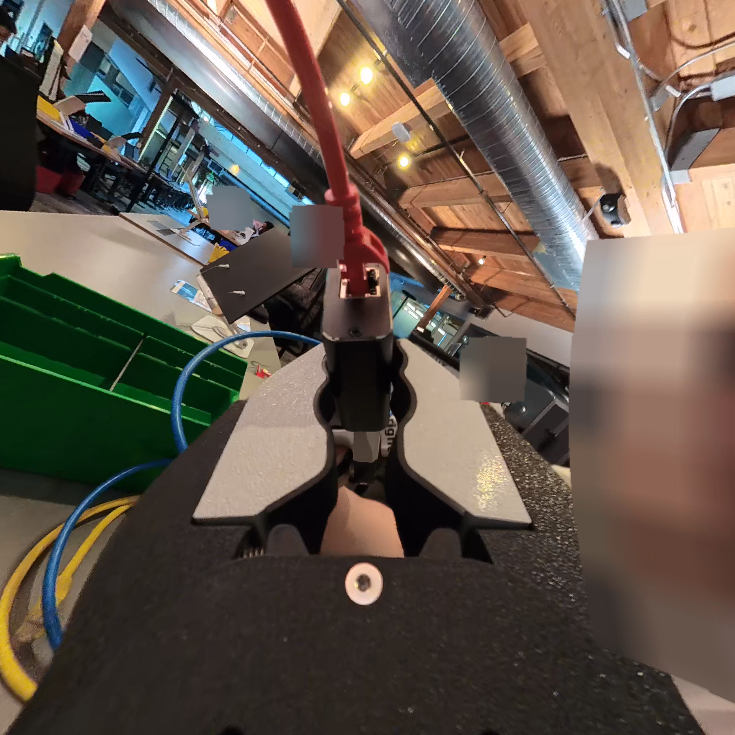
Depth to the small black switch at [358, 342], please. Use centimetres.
The depth is 9.8 centimetres.

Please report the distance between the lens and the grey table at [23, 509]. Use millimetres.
I'd estimate 236 millimetres.

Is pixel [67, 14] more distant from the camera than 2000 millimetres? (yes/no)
yes

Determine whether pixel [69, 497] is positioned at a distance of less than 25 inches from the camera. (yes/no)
yes

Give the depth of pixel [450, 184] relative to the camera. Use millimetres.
The camera is 4613 millimetres from pixel [450, 184].

